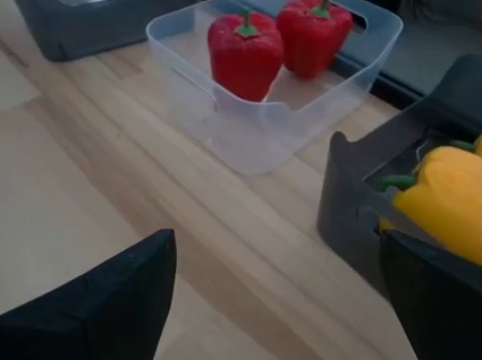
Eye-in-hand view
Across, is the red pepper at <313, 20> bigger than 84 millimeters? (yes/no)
No.
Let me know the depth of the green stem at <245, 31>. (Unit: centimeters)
31.1 centimeters.
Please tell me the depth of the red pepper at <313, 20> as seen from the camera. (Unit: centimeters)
33.4 centimeters.
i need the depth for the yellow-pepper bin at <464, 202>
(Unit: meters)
0.207 meters.
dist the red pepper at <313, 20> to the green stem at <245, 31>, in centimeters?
6.9 centimeters.
